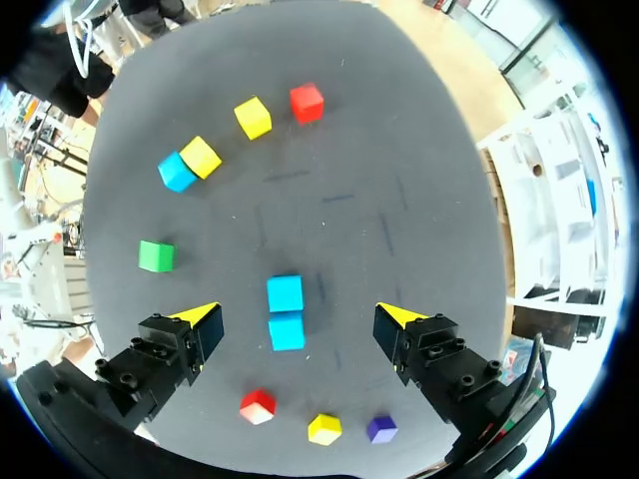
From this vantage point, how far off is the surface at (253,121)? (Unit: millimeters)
198 millimeters
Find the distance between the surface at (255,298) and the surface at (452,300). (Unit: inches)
9.5 inches
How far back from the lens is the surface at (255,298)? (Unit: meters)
0.209 meters
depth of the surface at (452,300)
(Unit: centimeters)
21.2 centimeters
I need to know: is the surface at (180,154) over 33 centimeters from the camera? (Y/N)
N
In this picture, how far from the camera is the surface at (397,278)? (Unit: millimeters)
214 millimeters
